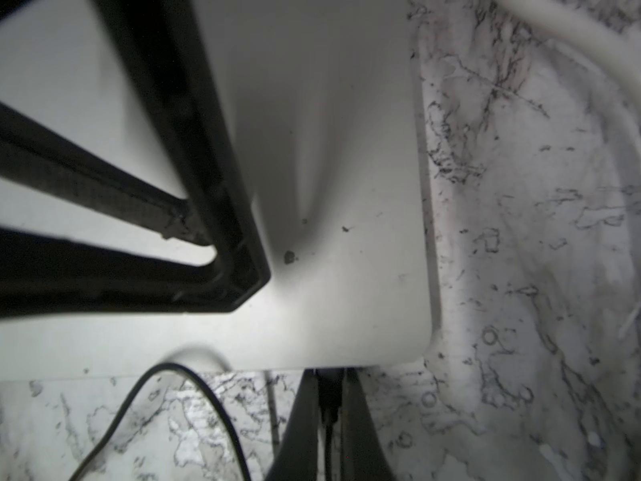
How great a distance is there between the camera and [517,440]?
9.1cm

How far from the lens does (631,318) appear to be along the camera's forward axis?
0.291 ft

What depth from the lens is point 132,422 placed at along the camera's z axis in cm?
10.6

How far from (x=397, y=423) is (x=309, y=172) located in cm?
8.8

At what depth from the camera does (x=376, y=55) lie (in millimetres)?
95

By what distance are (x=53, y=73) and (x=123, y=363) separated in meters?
0.11

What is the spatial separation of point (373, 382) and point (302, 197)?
0.07m

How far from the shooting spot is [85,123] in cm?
10.5

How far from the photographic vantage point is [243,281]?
0.07 meters

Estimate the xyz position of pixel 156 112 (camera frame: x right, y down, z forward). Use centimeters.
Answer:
(-2.5, -1.8, 4.1)

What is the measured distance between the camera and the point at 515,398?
0.09 m

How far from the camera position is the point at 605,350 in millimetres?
89

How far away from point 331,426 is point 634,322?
0.11 metres

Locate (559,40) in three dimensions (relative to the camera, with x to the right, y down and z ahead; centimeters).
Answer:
(9.0, -7.0, 9.6)

